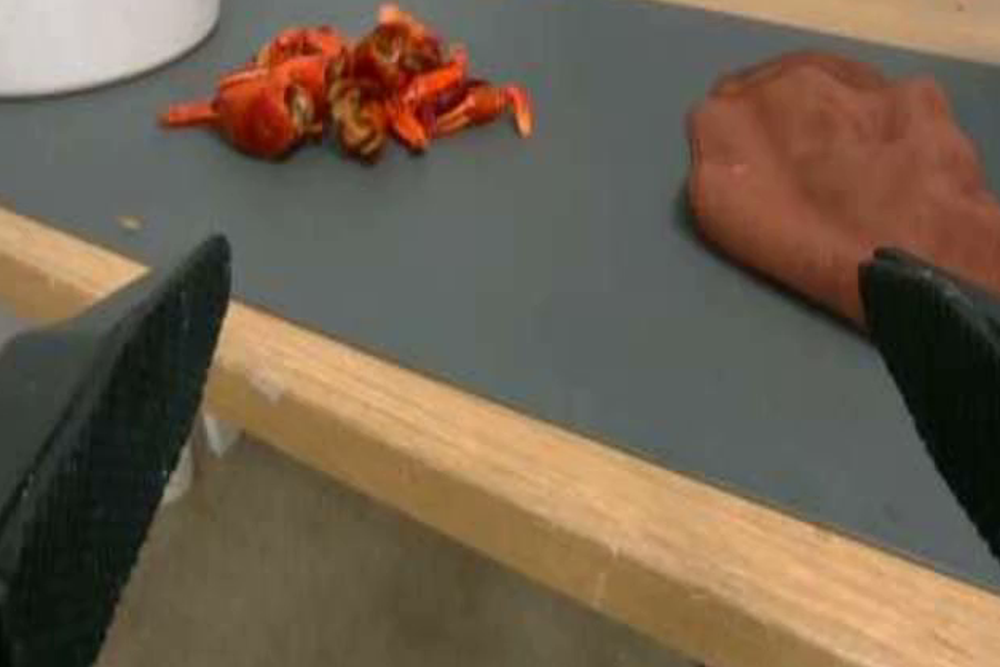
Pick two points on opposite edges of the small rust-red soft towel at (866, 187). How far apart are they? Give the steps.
Real span ≈ 13.3 cm
Endpoints: (691, 196), (983, 182)
Span in pixels = sqrt((983 - 691)^2 + (196 - 182)^2) = 292 px
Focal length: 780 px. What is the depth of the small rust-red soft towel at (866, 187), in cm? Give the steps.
Distance from the camera = focal length * real span / span in pixels = 780 * 13.3 / 292 = 35.5 cm
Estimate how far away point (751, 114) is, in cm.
41.7
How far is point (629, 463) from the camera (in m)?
0.25
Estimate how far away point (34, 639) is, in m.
0.07
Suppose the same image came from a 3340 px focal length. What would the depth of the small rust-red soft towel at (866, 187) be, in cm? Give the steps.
Distance from the camera = focal length * real span / span in pixels = 3340 * 13.3 / 292 = 152.1 cm
